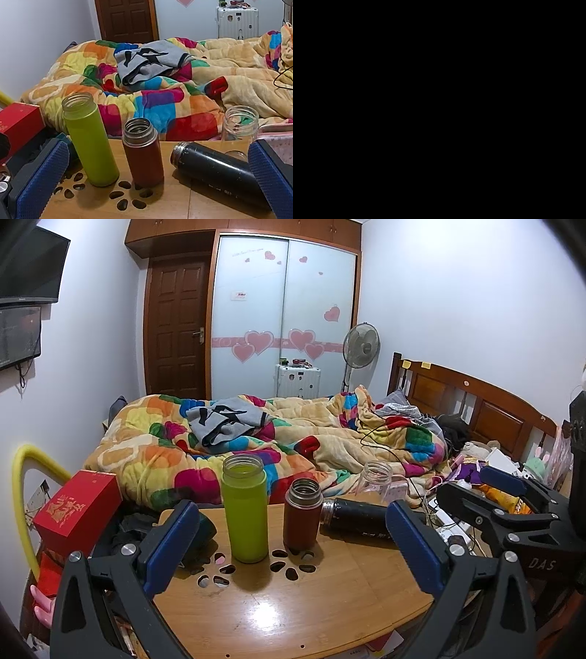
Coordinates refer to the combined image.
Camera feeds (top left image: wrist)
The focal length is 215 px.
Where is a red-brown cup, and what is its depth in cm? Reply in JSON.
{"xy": [143, 151], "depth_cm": 32.0}
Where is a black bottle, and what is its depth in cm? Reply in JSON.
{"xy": [216, 172], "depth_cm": 31.3}
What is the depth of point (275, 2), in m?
1.92
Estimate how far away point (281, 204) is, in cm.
6.9
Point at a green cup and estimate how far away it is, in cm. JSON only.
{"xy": [88, 139], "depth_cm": 32.5}
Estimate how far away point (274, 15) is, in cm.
197.1
